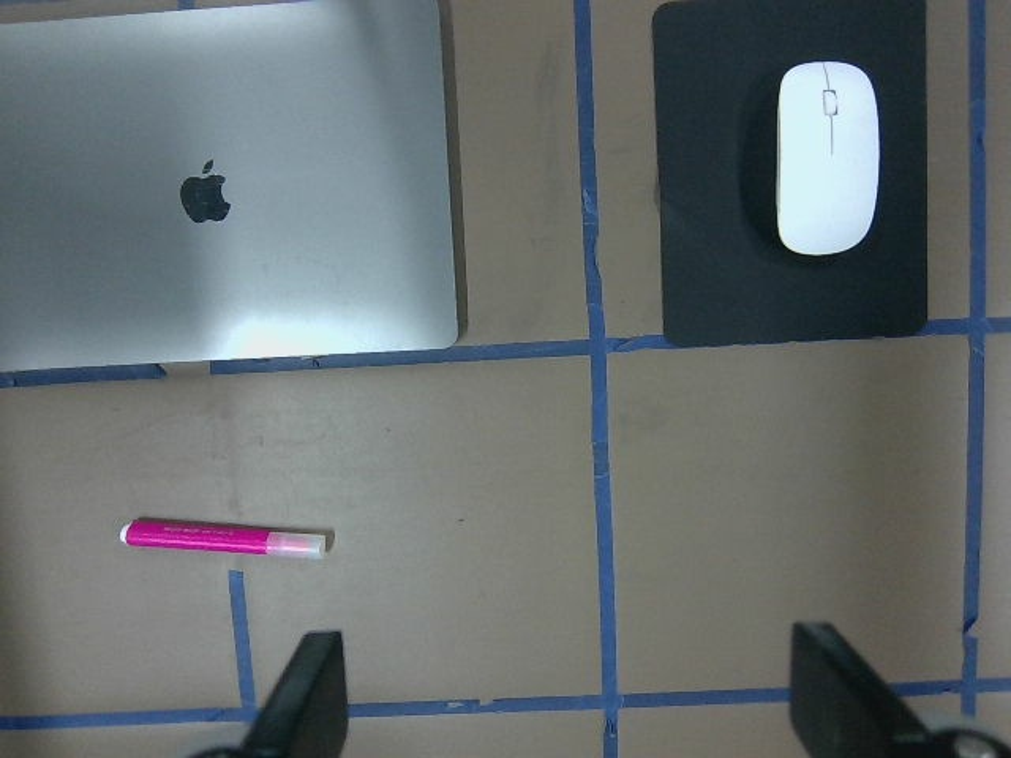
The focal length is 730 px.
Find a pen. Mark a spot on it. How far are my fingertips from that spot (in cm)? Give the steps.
Where the fingertips would meet: at (562, 643), depth ~ 16.0 cm
Pen: at (225, 539), depth ~ 48.2 cm
Ahead = object depth - fingertip depth = 48.2 - 16.0 = 32.2 cm
Right of the fingertips ~ -19.8 cm
Down from the fingertips ~ 4.8 cm
Distance = sqrt(ahead**2 + right**2 + down**2) = sqrt(32.2**2 + (-19.8)**2 + 4.8**2) = 38.1 cm
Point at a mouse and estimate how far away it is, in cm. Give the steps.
Pixel: (828, 158)
Edge pixels: (827, 62), (827, 255)
Apparent size = 255 - 62 = 193 px
True size ~ 11.3 cm
Distance from the camera = focal length * true size / apparent size = 730 * 11.3 / 193 = 42.7 cm
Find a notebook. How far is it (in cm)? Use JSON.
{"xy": [221, 176], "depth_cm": 45.5}
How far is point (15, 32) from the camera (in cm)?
44.5
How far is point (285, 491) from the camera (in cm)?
48.4
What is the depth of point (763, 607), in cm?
48.5
